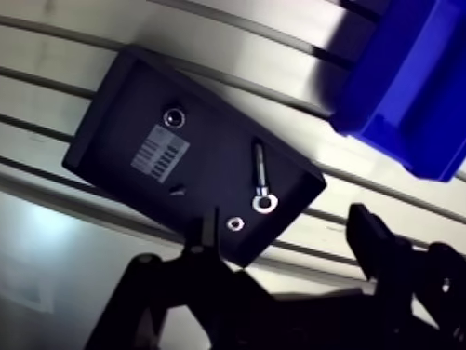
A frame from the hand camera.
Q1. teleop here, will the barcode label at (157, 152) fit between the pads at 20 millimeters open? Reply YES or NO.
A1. NO

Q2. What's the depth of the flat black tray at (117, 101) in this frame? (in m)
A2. About 0.30 meters

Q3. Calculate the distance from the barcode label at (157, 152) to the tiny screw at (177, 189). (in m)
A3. About 0.04 meters

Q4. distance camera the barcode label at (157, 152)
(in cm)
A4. About 32 centimeters

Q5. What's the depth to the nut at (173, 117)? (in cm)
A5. About 30 centimeters

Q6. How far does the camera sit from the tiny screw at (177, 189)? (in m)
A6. About 0.34 meters

